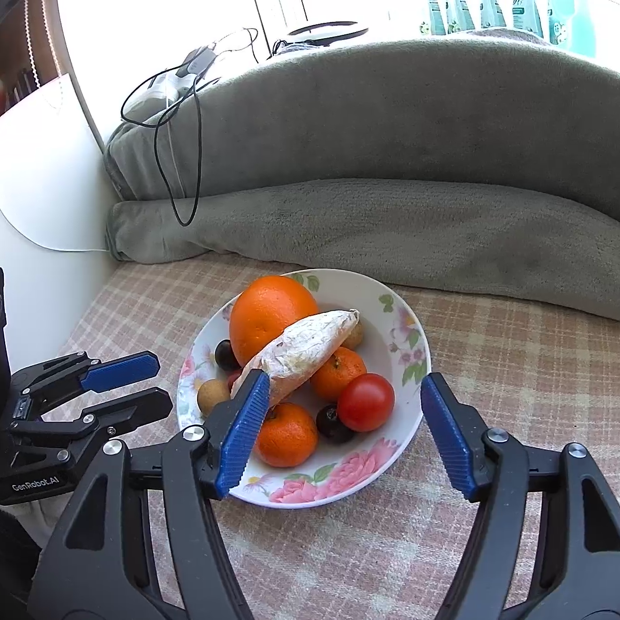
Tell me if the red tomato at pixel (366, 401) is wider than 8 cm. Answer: no
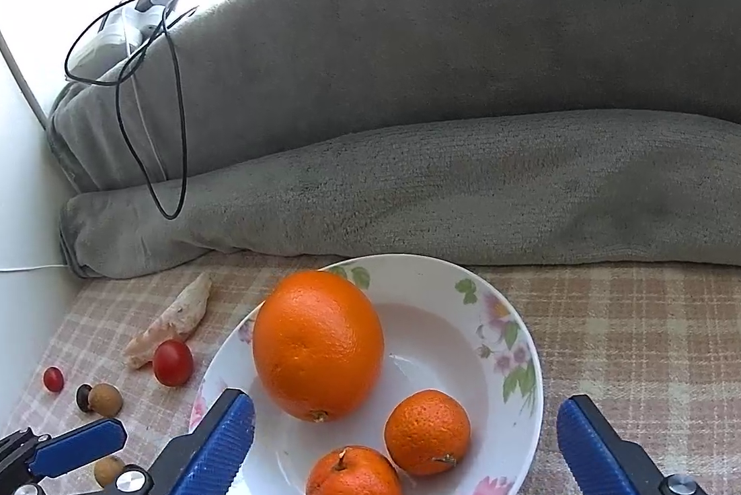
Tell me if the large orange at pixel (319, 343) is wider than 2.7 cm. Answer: yes
